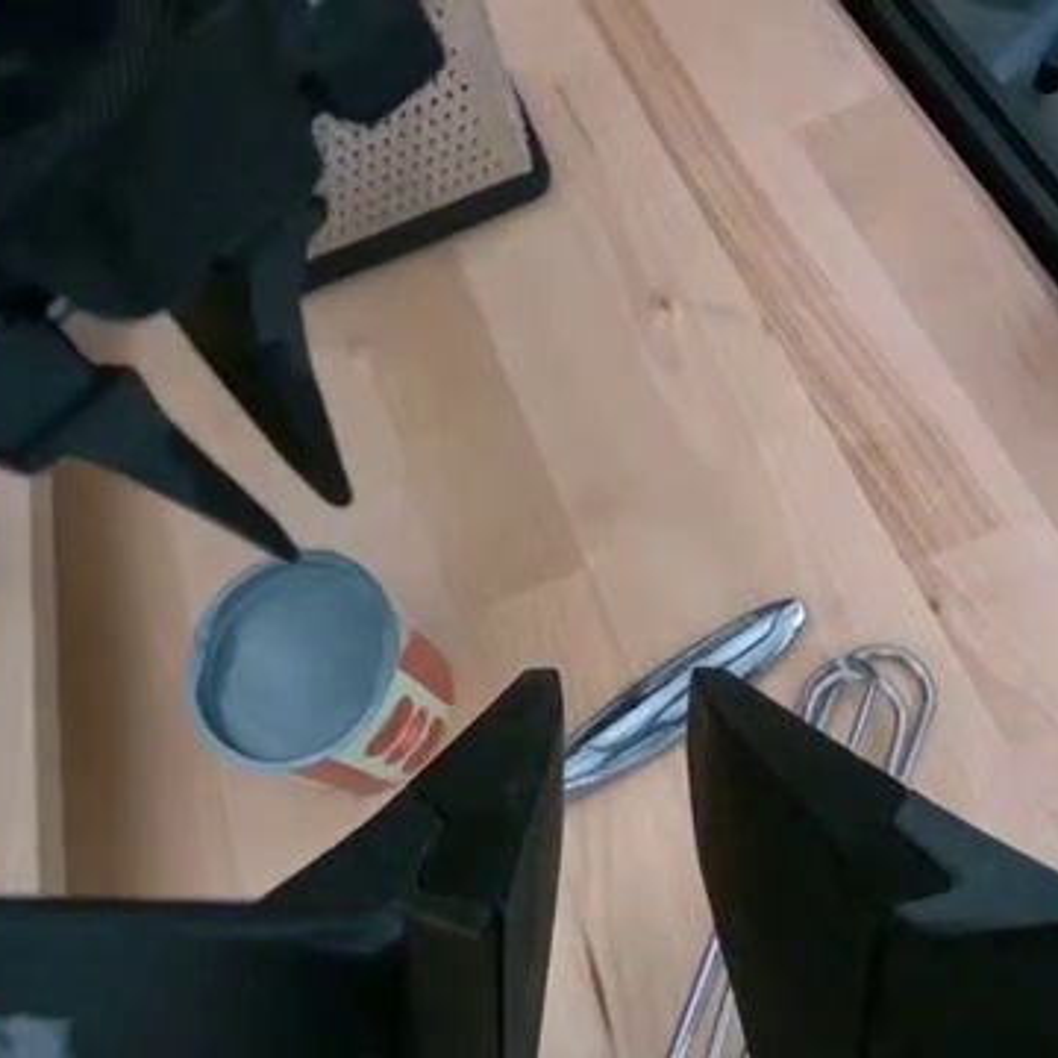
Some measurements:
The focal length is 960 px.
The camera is 0.299m above the table.
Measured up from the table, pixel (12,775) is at 0.045m.
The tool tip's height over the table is 0.191m.
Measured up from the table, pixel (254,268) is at 0.148m.
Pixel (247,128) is 0.192m above the table.
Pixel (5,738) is 0.045m above the table.
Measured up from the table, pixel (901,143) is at 0.000m.
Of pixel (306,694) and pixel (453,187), pixel (306,694) is higher.
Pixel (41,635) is 0.042m above the table.
